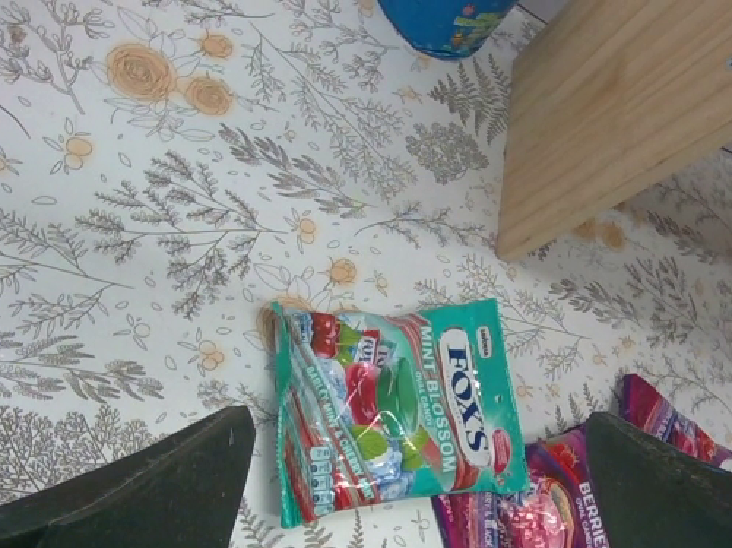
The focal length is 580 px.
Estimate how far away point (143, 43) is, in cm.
35.8
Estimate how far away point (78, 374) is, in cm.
30.7
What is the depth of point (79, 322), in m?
0.312
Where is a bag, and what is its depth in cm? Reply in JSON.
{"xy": [396, 405], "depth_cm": 35.4}
